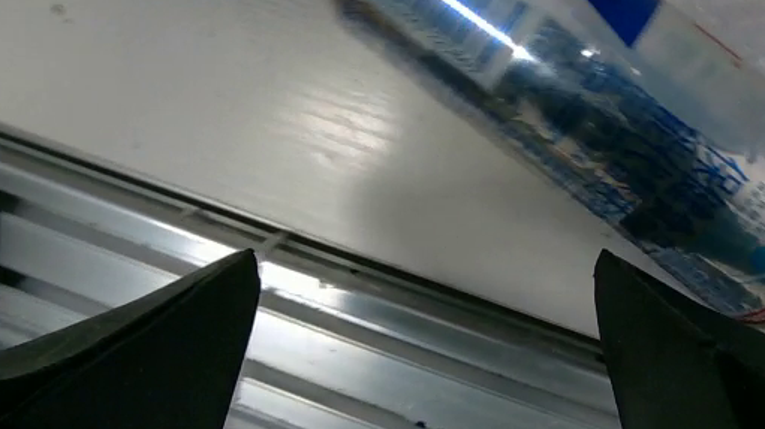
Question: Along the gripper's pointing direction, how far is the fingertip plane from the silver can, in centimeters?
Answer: 3.5 centimeters.

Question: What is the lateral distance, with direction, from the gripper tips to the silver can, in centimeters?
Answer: Right: 2.8 centimeters.

